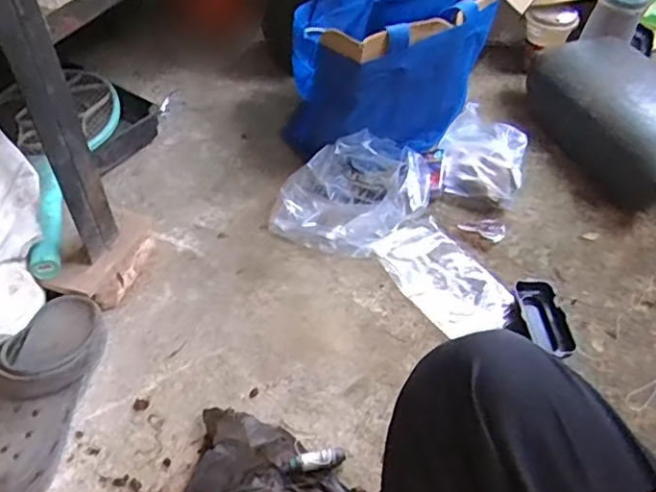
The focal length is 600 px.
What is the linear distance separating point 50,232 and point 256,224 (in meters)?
0.278

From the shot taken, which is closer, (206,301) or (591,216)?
(206,301)

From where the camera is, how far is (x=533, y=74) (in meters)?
1.049

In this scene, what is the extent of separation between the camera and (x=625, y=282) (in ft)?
2.685

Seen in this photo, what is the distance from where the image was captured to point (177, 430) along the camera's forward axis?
67.2 centimetres

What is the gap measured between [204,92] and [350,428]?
723 mm

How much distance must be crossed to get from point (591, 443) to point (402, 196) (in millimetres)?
522

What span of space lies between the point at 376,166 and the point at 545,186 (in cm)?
26.4

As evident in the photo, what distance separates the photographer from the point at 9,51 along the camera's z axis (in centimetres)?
55.2

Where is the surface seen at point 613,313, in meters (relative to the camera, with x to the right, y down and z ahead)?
(0.366, 0.087, 0.786)

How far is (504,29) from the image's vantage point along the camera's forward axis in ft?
3.402

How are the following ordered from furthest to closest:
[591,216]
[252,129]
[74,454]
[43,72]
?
[252,129] > [591,216] > [74,454] > [43,72]

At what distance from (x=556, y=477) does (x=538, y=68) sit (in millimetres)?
804

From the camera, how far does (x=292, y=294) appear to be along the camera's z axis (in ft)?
2.602

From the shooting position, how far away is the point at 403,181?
898mm

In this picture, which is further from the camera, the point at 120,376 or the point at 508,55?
the point at 508,55

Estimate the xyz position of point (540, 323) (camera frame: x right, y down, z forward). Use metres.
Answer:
(0.264, 0.096, 0.760)

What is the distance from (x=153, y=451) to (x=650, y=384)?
574 mm

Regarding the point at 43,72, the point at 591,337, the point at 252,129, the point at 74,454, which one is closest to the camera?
the point at 43,72

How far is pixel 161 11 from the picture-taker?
3.629 feet

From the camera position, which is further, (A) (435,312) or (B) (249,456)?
(A) (435,312)

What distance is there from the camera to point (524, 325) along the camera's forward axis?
0.755m

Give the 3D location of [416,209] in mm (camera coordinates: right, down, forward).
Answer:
(124, -51, 854)
